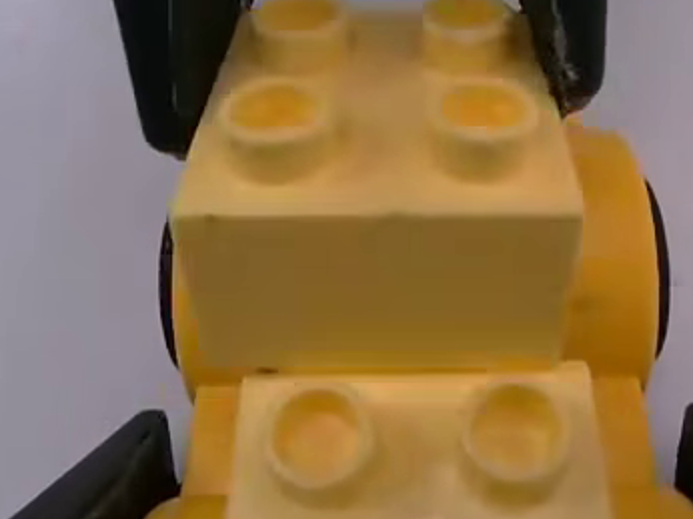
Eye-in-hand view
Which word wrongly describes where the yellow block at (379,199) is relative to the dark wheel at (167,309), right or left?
Left
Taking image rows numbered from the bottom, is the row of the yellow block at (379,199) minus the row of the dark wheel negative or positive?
Positive
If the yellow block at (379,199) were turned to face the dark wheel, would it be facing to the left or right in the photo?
Left
